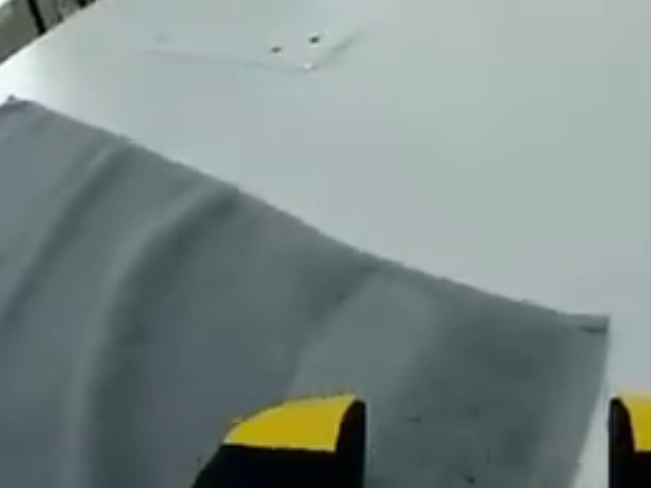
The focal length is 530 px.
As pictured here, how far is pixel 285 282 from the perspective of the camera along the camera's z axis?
0.231 meters

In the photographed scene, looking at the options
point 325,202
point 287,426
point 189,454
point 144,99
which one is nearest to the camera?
point 287,426

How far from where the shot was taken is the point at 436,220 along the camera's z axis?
0.231 m

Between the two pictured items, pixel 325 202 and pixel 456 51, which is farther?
pixel 456 51

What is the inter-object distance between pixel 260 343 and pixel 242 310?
0.021 metres

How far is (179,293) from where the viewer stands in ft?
0.810

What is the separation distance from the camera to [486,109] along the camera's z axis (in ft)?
0.914

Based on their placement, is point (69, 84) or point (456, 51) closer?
point (456, 51)

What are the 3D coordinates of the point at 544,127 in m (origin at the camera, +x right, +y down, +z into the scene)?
(0.113, -0.060, 0.254)

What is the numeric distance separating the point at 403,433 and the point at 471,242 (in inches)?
3.48

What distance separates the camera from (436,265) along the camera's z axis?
0.214 m

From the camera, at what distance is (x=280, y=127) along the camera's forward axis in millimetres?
328

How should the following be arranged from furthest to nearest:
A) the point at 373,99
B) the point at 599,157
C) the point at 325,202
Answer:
the point at 373,99
the point at 325,202
the point at 599,157

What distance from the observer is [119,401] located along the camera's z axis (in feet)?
0.692

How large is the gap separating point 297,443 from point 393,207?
167mm

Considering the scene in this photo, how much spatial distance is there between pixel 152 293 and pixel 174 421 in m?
0.075

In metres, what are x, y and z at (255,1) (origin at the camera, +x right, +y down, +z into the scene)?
(-0.090, -0.264, 0.550)

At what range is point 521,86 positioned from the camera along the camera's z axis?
0.286 meters

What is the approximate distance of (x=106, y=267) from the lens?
0.278m

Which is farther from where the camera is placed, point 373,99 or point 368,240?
point 373,99

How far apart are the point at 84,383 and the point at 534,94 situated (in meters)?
0.282

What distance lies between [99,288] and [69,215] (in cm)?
8.9

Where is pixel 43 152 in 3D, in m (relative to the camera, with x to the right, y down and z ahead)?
(-0.257, -0.068, 0.422)
